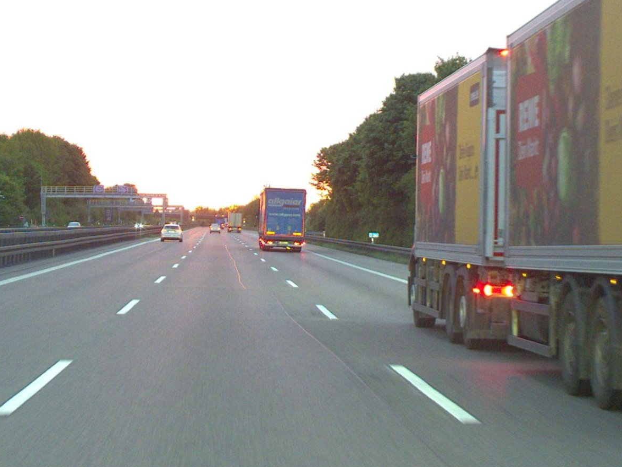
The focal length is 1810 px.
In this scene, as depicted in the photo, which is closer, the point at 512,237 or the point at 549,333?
the point at 549,333

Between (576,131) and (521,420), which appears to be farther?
(576,131)

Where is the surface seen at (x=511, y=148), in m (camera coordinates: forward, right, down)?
(20.98, 2.31, -0.97)

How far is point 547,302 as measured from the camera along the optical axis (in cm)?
1910

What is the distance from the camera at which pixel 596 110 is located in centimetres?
1628

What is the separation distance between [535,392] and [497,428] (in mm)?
3655

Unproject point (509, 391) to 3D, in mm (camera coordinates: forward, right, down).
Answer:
(18432, 2008, 1592)

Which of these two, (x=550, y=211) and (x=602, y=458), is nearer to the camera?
(x=602, y=458)

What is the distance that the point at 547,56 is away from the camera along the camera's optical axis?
18881mm

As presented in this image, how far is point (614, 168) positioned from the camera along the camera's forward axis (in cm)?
1551

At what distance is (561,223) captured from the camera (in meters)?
17.8

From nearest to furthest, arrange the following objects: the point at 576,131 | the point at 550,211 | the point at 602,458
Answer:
the point at 602,458, the point at 576,131, the point at 550,211

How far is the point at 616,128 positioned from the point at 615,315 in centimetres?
158

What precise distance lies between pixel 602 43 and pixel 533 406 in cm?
339

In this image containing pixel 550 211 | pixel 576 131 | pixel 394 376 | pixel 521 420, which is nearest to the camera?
pixel 521 420

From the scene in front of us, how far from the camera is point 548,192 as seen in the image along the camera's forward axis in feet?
61.3

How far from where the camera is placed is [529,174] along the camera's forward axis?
2081 cm

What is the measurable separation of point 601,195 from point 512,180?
508 cm

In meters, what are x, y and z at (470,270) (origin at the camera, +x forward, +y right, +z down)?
(25.15, 2.20, 0.51)

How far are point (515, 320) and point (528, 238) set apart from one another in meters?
1.00

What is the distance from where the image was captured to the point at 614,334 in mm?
16003

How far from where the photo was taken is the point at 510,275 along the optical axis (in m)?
21.3

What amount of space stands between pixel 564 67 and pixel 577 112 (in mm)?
807
